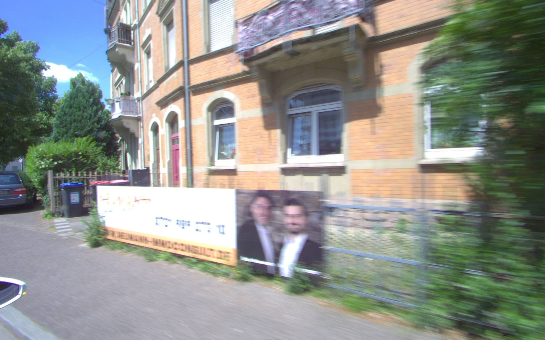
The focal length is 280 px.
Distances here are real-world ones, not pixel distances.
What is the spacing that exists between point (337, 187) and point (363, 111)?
5.77ft

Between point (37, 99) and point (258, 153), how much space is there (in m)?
19.2

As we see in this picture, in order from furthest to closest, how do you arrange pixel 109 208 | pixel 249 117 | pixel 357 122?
1. pixel 249 117
2. pixel 357 122
3. pixel 109 208

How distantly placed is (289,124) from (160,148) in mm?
6506

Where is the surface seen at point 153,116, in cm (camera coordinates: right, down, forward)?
(-535, -252, 1243)

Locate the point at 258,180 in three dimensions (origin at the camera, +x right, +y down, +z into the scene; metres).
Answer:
(-0.40, 0.15, 7.85)

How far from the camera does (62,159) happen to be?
11181mm

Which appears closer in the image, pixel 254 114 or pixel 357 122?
pixel 357 122

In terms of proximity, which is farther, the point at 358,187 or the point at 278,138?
the point at 278,138

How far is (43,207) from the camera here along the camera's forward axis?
10.9 meters

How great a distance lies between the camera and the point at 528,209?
2144 mm

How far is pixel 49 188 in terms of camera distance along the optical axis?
1098 cm

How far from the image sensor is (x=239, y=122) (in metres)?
8.16

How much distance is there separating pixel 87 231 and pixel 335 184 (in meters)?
5.90

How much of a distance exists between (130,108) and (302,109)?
10.2 m

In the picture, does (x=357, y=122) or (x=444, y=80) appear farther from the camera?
(x=357, y=122)

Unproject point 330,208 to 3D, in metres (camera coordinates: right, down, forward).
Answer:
(0.62, 0.35, 2.99)

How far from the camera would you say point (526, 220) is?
81.9 inches

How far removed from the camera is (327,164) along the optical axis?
21.7 ft

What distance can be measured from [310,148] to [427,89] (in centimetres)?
413

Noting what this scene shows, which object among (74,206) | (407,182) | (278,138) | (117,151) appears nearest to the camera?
(407,182)

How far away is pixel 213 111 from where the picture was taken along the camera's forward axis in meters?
8.97

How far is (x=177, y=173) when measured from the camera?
1052 cm
